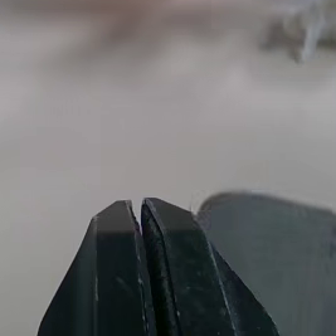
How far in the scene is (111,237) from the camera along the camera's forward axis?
3.02 inches

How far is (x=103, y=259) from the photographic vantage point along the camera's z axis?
0.07m

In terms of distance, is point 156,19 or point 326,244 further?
point 156,19

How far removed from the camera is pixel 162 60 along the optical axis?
1.132ft

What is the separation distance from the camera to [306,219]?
0.19 m

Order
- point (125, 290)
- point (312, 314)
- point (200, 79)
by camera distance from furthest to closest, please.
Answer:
point (200, 79) → point (312, 314) → point (125, 290)

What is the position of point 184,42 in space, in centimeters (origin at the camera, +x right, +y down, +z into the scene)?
(1.1, -9.0, 36.4)

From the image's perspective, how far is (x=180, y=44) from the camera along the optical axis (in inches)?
14.22

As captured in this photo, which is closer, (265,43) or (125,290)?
(125,290)

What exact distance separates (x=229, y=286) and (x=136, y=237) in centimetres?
1.6

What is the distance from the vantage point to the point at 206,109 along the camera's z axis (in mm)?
298

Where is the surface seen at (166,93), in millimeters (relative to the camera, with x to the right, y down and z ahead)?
(-1, -46, 314)

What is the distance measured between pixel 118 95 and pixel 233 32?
0.355 ft

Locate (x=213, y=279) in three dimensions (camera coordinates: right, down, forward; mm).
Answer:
(6, 15, 69)

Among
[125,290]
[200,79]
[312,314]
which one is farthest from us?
[200,79]

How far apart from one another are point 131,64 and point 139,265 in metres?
0.29

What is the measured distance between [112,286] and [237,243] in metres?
0.12

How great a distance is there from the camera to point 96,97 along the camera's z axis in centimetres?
31.5

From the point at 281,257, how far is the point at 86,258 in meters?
0.12

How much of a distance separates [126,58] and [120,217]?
0.28m

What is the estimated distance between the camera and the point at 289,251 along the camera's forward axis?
0.584 feet

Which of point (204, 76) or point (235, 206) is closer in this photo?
point (235, 206)

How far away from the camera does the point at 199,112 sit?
296 millimetres
